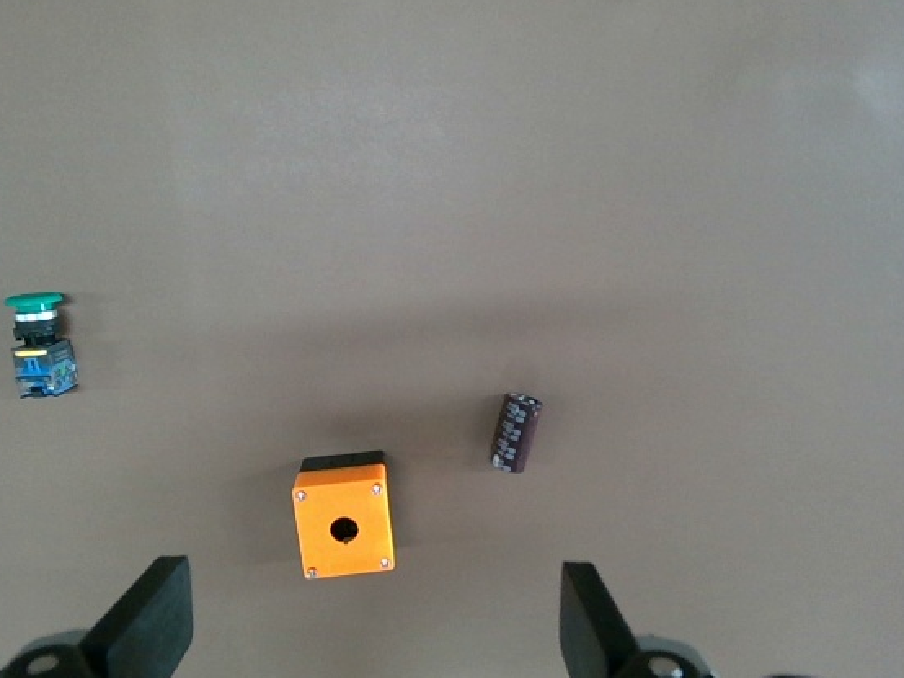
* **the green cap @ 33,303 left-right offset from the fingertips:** Left: 27.8 cm.
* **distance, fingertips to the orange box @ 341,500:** 33.4 cm.
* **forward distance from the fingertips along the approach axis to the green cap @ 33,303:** 31.6 cm.
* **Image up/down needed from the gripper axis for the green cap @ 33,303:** Up.
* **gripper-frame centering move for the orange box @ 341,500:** Left: 4.9 cm, then down: 9.6 cm.
